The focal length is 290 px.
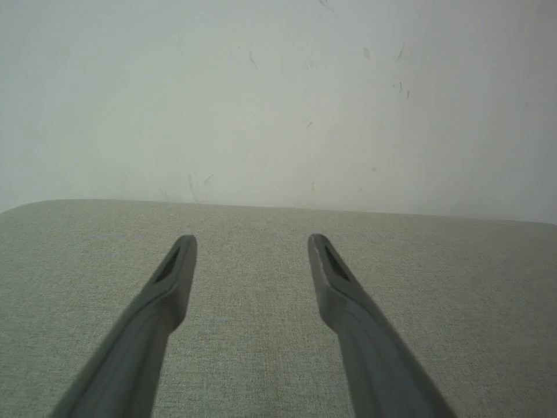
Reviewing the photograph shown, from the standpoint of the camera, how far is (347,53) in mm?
487

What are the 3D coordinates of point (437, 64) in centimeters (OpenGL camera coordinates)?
(28.1, 25.7, -50.9)

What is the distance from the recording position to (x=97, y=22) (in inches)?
16.65

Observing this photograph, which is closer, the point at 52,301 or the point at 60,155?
the point at 52,301

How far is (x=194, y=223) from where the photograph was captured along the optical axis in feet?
1.328

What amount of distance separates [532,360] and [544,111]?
21.80 inches

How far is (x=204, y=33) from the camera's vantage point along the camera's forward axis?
1.473 feet

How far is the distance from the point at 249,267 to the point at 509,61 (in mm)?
596

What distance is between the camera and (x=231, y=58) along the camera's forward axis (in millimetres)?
471

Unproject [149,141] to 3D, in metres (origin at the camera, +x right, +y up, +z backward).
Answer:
(-0.244, 0.128, -0.527)

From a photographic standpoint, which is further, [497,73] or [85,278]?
[497,73]

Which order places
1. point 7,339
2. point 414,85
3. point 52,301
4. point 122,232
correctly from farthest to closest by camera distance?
1. point 414,85
2. point 122,232
3. point 52,301
4. point 7,339

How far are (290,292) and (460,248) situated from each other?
0.880 ft

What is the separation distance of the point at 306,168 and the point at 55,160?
19.38 inches

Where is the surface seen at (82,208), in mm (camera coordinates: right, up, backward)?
(-310, 0, -433)

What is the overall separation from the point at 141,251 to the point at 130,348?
29.9 centimetres

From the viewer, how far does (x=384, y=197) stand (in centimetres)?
63.6

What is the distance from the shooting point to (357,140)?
1.856ft

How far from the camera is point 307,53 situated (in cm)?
48.0

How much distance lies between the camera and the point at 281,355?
225mm

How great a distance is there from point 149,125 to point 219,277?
1.176ft

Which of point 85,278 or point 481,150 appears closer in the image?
point 85,278

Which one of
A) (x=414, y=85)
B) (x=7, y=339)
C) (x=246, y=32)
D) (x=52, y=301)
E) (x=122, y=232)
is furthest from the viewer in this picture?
(x=414, y=85)
